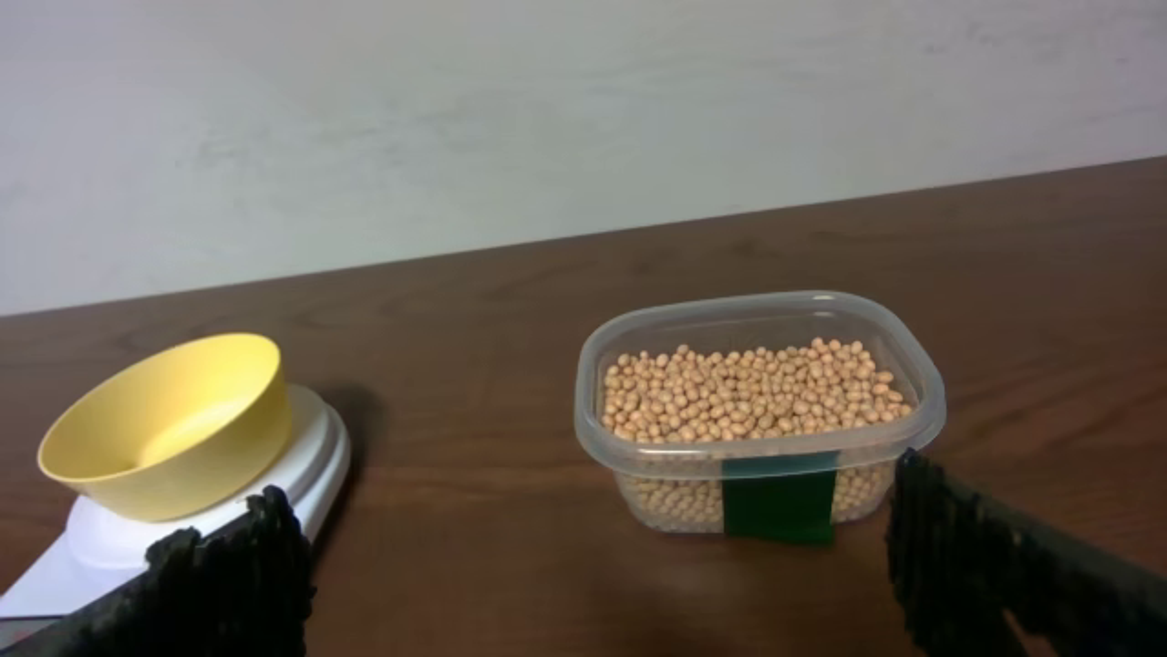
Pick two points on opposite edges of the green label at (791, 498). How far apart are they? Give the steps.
True size ≈ 4.4 cm
Endpoints: (724, 498), (832, 498)
Size in pixels = 832 - 724 = 108 px
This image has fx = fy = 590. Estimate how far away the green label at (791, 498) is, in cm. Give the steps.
Depth = focal length * true size / size in pixels = 590 * 4.4 / 108 = 24.0 cm
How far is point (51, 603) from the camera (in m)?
0.29
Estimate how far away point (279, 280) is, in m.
0.65
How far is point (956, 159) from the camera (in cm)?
57.3
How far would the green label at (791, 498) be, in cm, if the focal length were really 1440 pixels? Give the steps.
Depth = focal length * true size / size in pixels = 1440 * 4.4 / 108 = 58.7 cm
